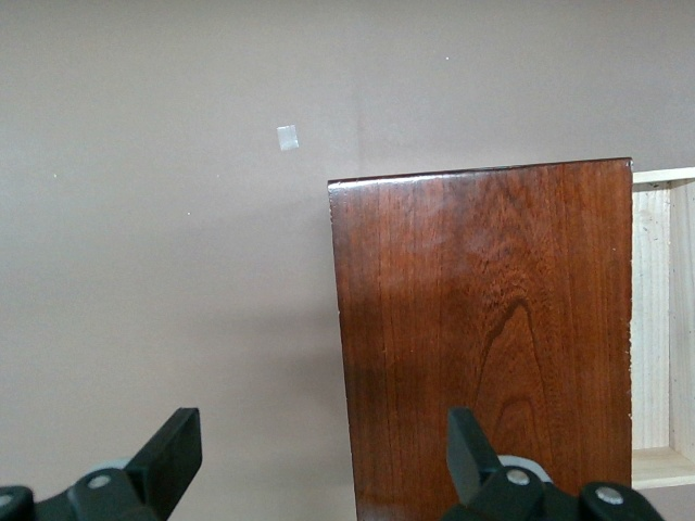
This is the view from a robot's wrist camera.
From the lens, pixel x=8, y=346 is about 577 millimeters away.
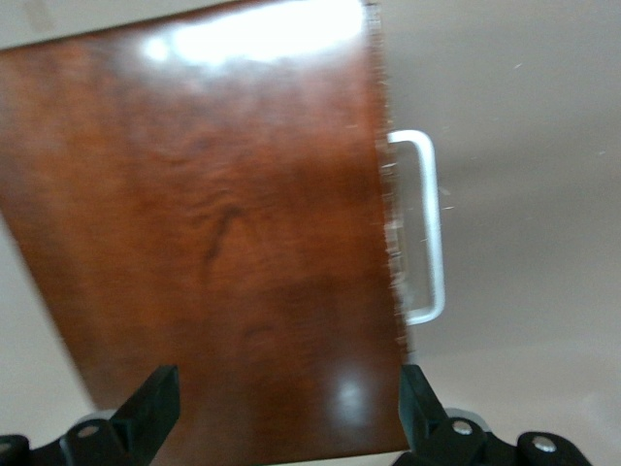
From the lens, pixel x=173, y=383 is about 146 millimeters away.
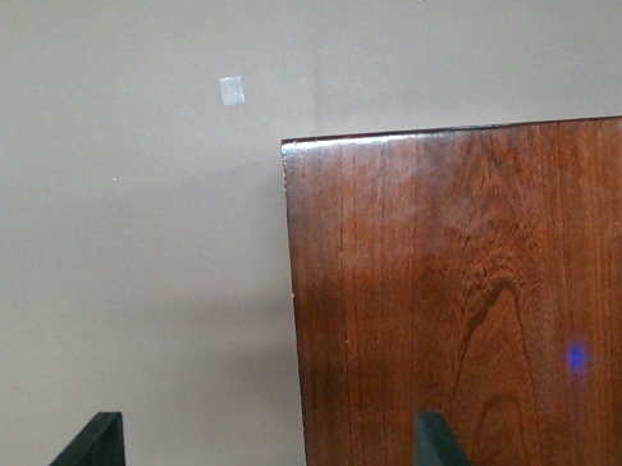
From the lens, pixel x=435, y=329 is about 367 millimeters away.
